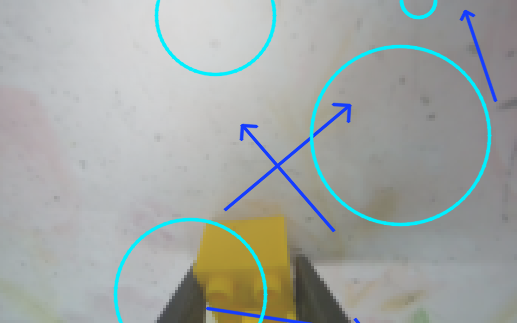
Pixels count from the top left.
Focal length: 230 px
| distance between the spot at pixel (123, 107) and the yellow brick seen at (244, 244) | 6cm |
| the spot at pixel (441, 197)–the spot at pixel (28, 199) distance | 16cm |
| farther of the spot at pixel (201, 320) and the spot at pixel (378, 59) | The spot at pixel (201, 320) |
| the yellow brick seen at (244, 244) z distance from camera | 8cm |
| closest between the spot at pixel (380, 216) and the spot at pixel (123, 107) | The spot at pixel (123, 107) |
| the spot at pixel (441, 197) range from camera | 8cm |
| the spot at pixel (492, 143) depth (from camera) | 7cm |
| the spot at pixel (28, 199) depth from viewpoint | 9cm |
